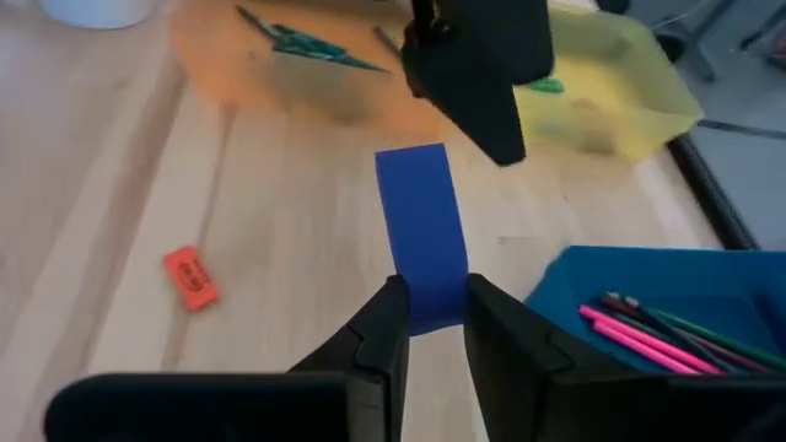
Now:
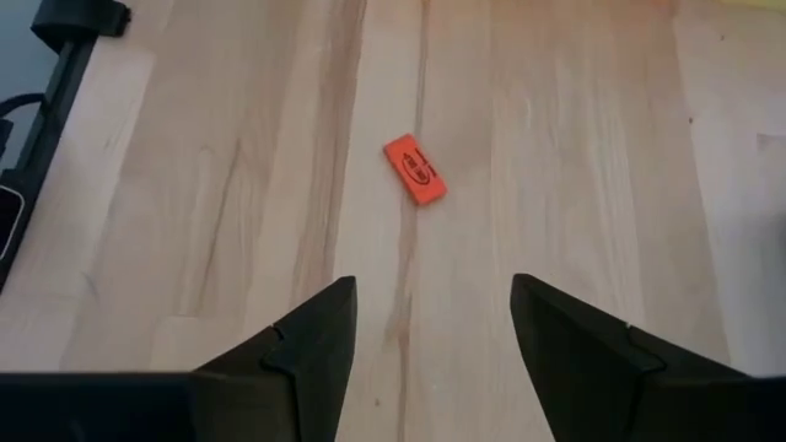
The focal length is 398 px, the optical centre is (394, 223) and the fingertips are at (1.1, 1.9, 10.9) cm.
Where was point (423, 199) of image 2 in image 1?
[193, 304]
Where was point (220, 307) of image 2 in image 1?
out of view
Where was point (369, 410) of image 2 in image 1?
out of view
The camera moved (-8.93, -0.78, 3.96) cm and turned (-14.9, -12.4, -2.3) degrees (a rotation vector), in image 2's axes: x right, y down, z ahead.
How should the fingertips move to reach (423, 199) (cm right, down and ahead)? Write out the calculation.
Same point in image 1: (193, 304)
Lens distortion: small
Corrected for the turn = (193, 304) rotated by (14.9, 12.4, 2.3) degrees = (294, 191)
Parallax in x = 294 - 423 = -129 px
Pixels from centre = 294 - 394 = -100 px
Depth = (focal length × move right - pixels from centre × move ahead) / parallax = (398 × (-8.93) - (-100) × 3.96) / (-129) = (-3554.14 - (-396)) / (-129) = -3158.14 / (-129) = 24.5 cm
Right of the camera = (x - centre x) × depth / focal length = (423 - 394) × 24.5 / 398 = 1.8 cm
Down from the camera = (y - centre y) × depth / focal length = (199 - 223) × 24.5 / 398 = -1.5 cm
From the fingertips = (right, down, depth) - fingertips = (1.8, -1.5, 24.5) - (1.1, 1.9, 10.9) = (0.7, -3.4, 13.6) cm
Between the fingers? no
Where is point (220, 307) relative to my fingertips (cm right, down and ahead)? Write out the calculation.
Same point in image 1: out of view, so can't triangulate
Estimated depth ≈ 22.3 cm
Right of the camera = (x - centre x) × depth / focal length = (220 - 394) × 22.3 / 398 = -9.7 cm
Down from the camera = (y - centre y) × depth / focal length = (307 - 223) × 22.3 / 398 = 4.7 cm
From the fingertips = (right, down, depth) - fingertips = (-9.7, 4.7, 22.3) - (1.1, 1.9, 10.9) = (-10.8, 2.8, 11.4) cm
Between the fingers? no
